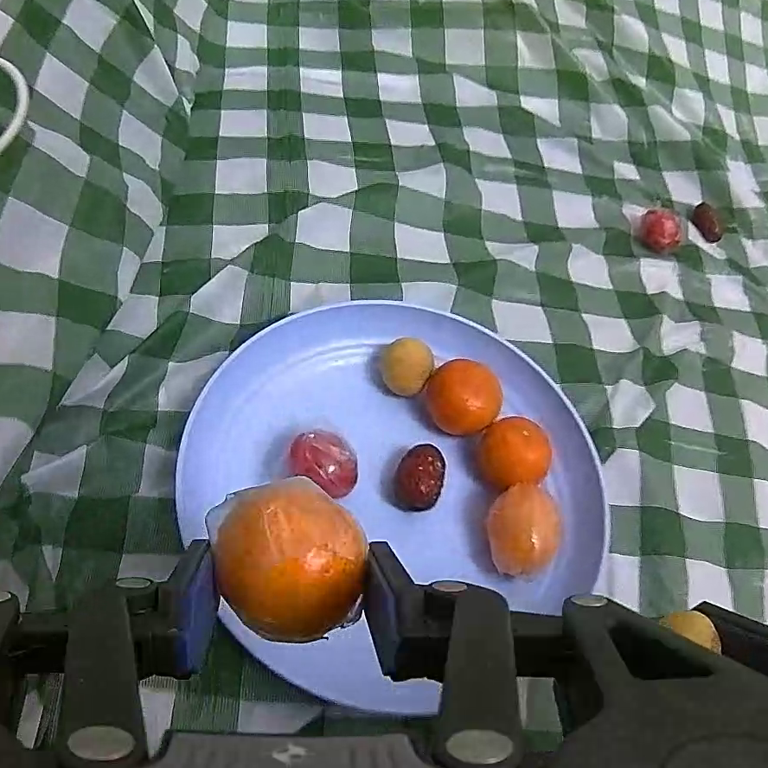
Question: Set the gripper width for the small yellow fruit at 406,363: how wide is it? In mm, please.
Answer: Approximately 27 mm.

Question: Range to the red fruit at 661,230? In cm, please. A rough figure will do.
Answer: Close to 40 cm.

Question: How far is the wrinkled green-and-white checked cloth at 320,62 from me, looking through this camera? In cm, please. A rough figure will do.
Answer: Depth: 47 cm.

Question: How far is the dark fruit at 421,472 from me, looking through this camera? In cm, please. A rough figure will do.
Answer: 28 cm or so.

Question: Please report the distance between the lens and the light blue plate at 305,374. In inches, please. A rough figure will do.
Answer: The depth is 12 in.

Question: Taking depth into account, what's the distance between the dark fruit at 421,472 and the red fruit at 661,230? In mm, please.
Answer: Estimated: 279 mm.

